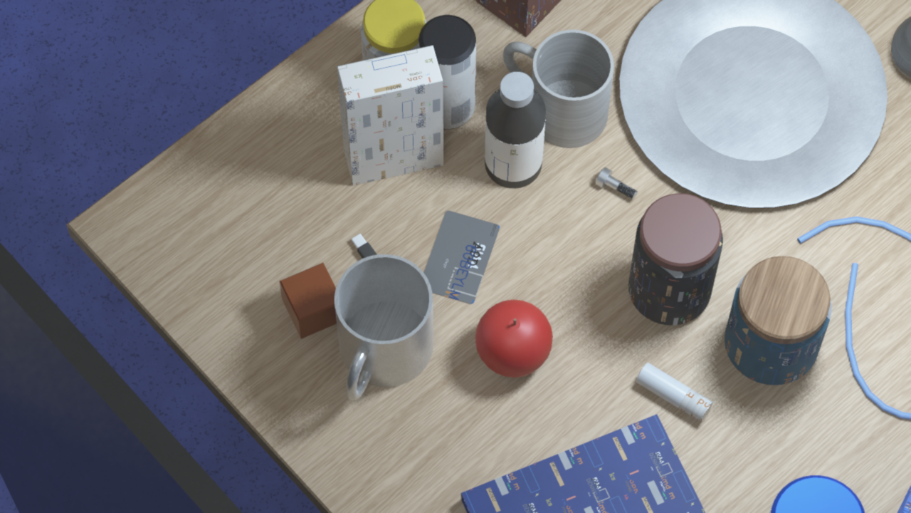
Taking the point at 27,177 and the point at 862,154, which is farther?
the point at 27,177

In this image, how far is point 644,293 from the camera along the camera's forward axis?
7.429 feet

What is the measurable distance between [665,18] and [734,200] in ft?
0.681

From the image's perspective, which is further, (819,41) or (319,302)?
(819,41)

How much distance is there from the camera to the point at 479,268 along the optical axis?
2.330 meters

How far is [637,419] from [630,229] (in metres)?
0.192

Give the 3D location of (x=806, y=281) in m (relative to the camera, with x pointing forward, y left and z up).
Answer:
(2.208, -0.312, -0.022)

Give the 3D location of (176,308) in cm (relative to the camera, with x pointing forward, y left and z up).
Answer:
(231.3, 26.0, -4.9)

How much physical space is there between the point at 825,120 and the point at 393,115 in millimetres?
433

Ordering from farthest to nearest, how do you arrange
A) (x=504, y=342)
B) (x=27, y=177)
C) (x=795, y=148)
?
(x=27, y=177) → (x=795, y=148) → (x=504, y=342)

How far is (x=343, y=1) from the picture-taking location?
321.8cm

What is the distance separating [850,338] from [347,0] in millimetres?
1129

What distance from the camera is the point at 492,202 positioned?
2360 mm

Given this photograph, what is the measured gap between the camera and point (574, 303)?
2.316 m

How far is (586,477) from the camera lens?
222.4 cm

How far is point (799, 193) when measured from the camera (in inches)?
92.51

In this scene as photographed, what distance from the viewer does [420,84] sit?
2223 millimetres
